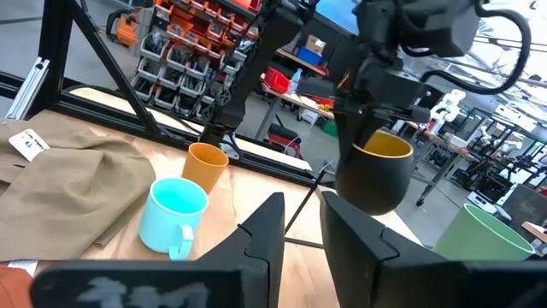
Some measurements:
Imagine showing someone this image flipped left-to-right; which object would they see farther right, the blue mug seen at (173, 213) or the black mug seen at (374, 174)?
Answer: The blue mug
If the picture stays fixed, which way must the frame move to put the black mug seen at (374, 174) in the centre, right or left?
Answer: Right
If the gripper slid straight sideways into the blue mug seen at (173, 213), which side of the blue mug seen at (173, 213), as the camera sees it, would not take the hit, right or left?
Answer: Left
